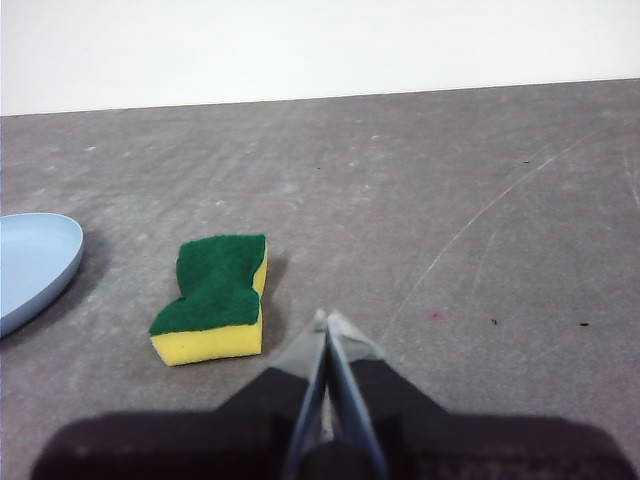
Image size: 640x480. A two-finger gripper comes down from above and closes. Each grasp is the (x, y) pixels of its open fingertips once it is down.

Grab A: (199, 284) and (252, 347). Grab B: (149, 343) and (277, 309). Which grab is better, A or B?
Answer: B

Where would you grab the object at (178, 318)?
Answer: [[165, 299], [275, 292]]

